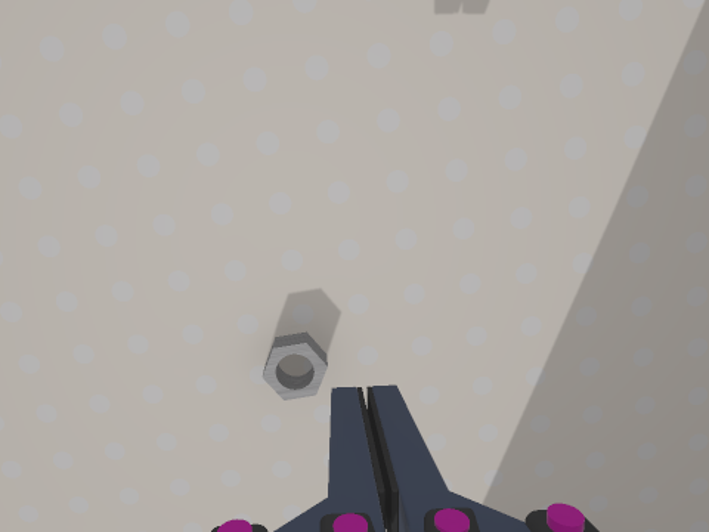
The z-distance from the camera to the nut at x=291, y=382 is 17.8 centimeters.
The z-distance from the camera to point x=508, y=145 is 16.9 centimeters.
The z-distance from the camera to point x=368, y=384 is 18.5 centimeters.
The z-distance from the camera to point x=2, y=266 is 16.5 centimeters.
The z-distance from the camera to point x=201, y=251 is 16.9 centimeters.
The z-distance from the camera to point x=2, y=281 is 16.7 centimeters.
